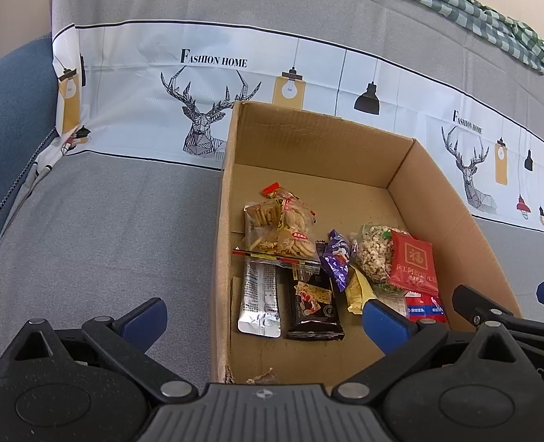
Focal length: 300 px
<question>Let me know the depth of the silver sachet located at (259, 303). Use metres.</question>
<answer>About 0.278 metres</answer>
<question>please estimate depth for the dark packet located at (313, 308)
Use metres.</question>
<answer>About 0.270 metres</answer>
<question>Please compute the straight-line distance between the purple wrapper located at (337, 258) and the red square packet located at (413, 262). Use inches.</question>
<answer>About 3.2 inches</answer>
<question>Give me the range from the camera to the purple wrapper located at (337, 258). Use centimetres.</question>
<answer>About 29.3 centimetres</answer>
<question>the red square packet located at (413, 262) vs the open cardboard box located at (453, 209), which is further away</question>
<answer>The open cardboard box</answer>
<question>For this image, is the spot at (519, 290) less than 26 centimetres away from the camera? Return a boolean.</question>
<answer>False</answer>
